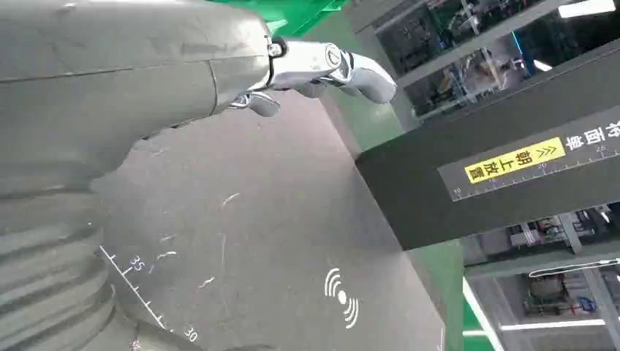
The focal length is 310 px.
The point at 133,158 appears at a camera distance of 170 mm.
